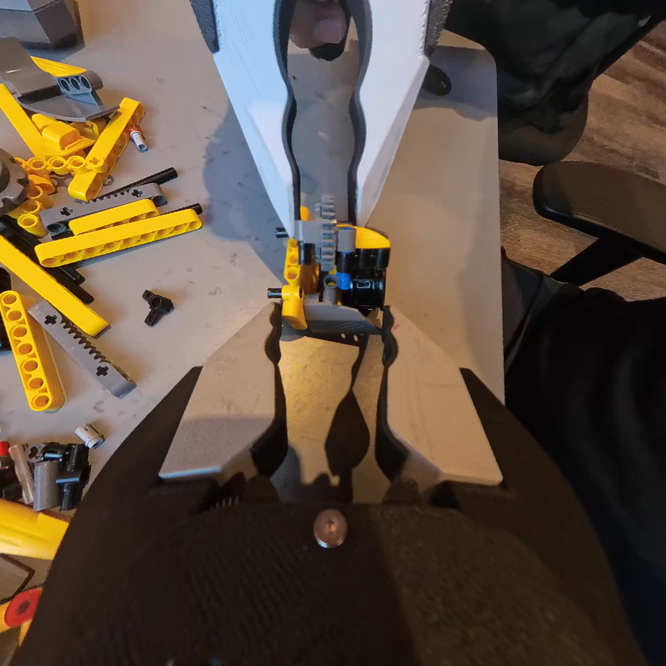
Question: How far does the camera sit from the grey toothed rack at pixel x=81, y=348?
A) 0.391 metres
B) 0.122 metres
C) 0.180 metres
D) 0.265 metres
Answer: B

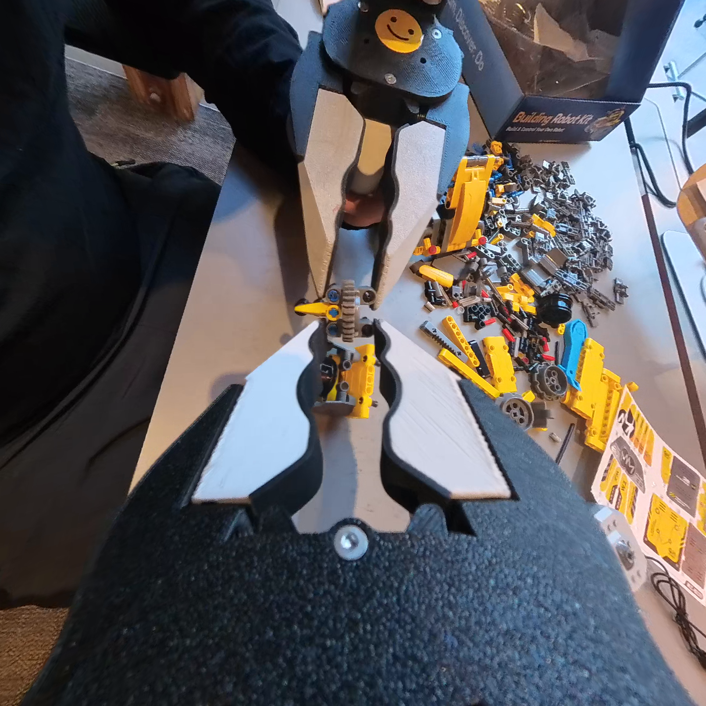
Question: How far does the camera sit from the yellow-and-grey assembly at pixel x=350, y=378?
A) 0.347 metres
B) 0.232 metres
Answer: B

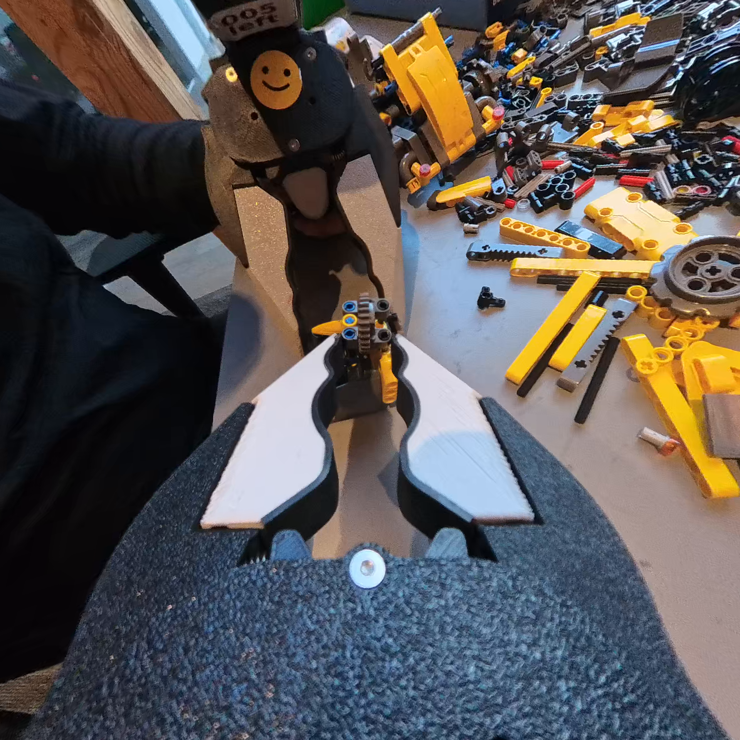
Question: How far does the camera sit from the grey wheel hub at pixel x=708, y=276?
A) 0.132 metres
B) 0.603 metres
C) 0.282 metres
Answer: A

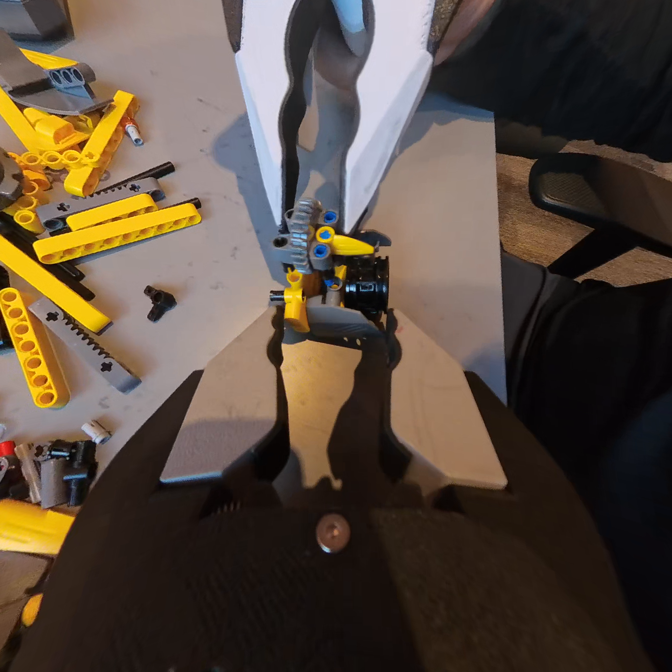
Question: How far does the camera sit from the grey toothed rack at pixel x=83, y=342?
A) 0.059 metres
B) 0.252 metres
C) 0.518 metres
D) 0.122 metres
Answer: D

